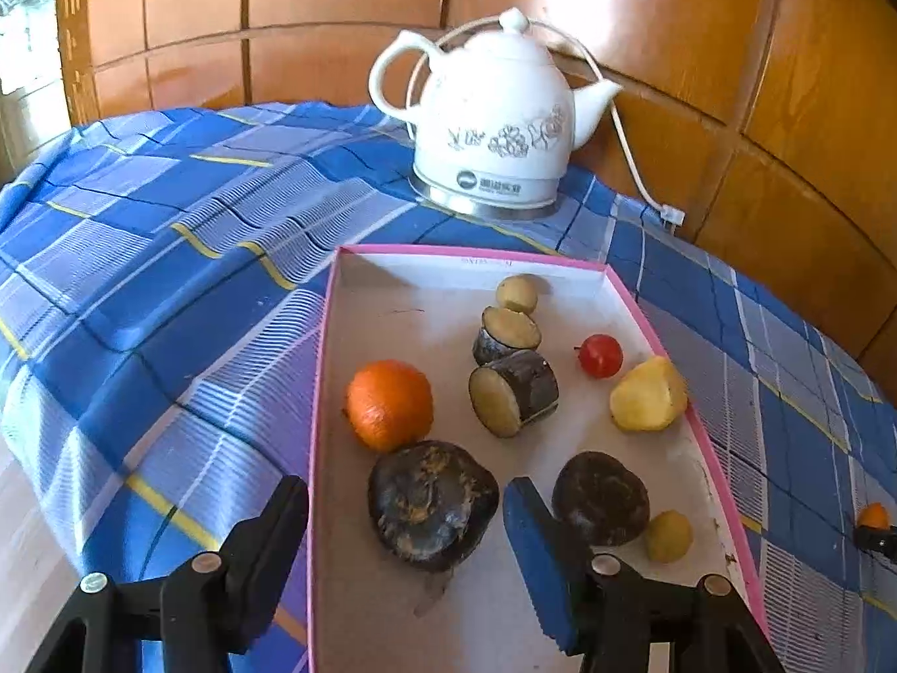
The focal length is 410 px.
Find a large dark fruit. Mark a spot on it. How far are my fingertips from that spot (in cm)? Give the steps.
Where the fingertips would meet: pixel (403, 482), depth ≈ 13.1 cm
Large dark fruit: pixel (432, 504), depth ≈ 13.6 cm
Forward = object depth − fingertip depth = 13.6 − 13.1 = 0.5 cm
Right of the fingertips ≈ 1.0 cm
Down from the fingertips ≈ 1.0 cm
Straight-line distance = √(forward² + right² + down²) = √(0.5² + 1.0² + 1.0²) = 1.5 cm
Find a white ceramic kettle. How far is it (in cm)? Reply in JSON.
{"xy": [493, 116], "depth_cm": 27.3}
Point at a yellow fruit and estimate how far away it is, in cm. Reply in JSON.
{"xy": [648, 396], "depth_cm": 17.6}
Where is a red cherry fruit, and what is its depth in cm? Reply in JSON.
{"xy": [600, 354], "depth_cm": 20.8}
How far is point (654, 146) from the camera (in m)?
0.37
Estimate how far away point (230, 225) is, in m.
0.30
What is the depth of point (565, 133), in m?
0.29
